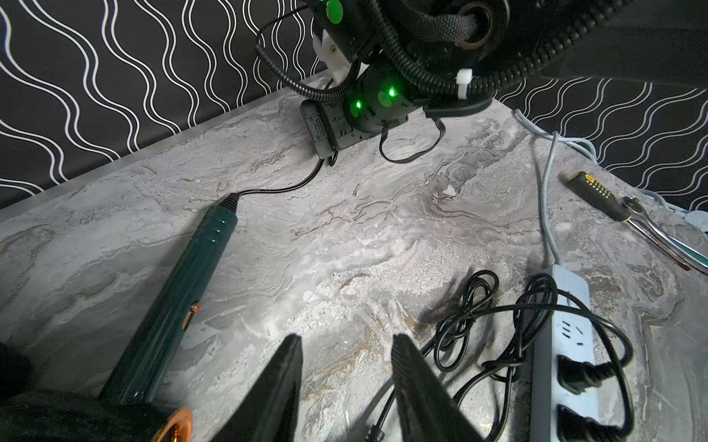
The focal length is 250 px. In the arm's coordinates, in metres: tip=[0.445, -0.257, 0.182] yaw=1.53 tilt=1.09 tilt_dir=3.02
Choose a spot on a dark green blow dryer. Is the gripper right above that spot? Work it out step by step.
Dark green blow dryer: pixel (180, 294)
Where the gripper would land: (321, 375)
Offset right in the image ≈ -0.125 m
Offset up in the image ≈ 0.052 m
Image right, in the arm's axes = (cos(yaw), sin(yaw)) = (cos(1.53), sin(1.53)) = (0.041, 0.999)
Image up, in the arm's axes = (-sin(yaw), cos(yaw)) = (-0.999, 0.041)
Move = offset right · image right + offset up · image up = -0.125 · (0.041, 0.999) + 0.052 · (-0.999, 0.041) = (-0.057, -0.123) m
Goal = tip + move = (0.445, -0.257) + (-0.057, -0.123) = (0.388, -0.380) m
Length of the move = √((-0.057)² + (-0.123)²) = 0.136 m
Lined up (within 0.02 m)? 0.136 ≥ 0.02, so no
